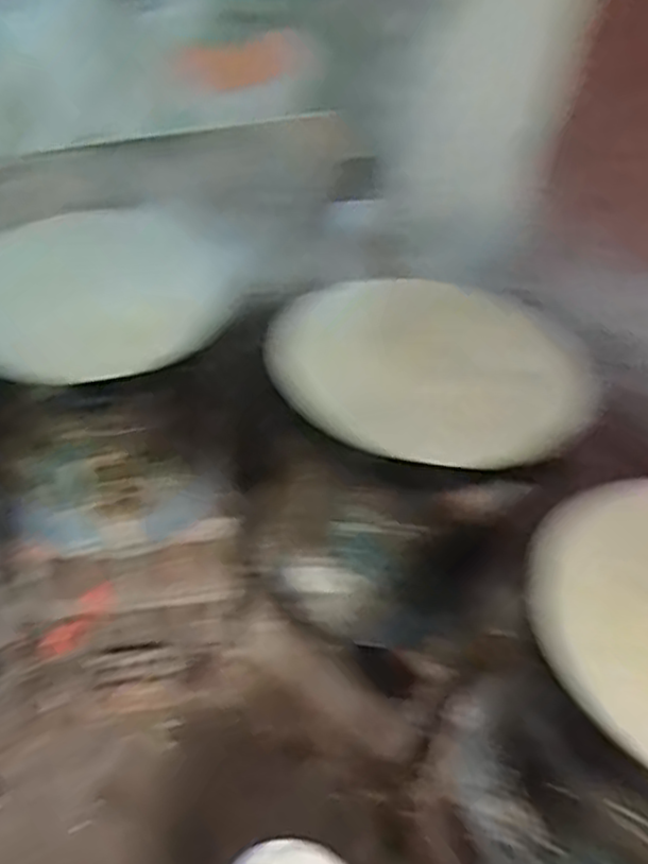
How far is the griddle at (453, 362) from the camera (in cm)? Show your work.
Edges: (264, 339), (600, 406)
Real size ~ 44.2 cm
Size in the image = sqrt((600 - 264)**2 + (406 - 339)**2) = 343 px
Focal length ~ 790 px
Distance from the camera = focal length * real size / size in the image = 790 * 44.2 / 343 = 101.8 cm
